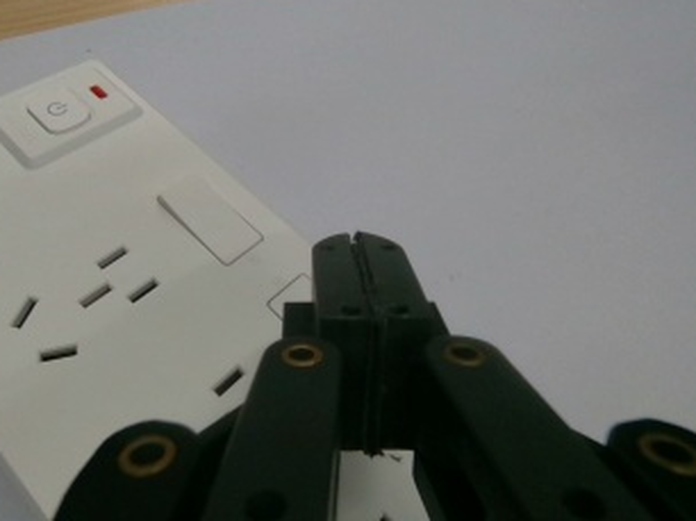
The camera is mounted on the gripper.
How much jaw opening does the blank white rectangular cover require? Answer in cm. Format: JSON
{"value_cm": 1.4}

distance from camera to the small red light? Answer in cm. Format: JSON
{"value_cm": 15.5}

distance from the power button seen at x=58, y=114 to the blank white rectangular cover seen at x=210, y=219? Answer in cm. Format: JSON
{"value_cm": 5.8}

